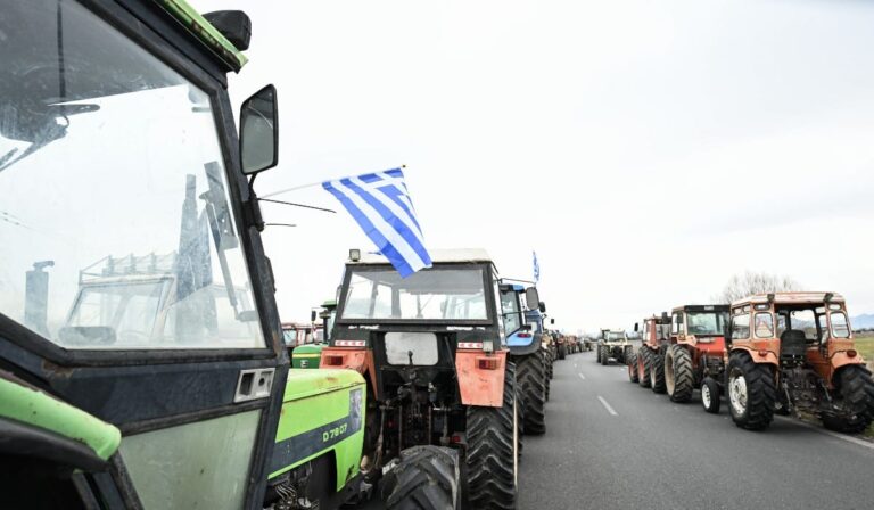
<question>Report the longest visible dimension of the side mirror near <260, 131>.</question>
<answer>1.0 ft</answer>
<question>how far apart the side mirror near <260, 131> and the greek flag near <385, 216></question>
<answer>5.9 ft</answer>
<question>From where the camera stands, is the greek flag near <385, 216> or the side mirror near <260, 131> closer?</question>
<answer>The side mirror</answer>
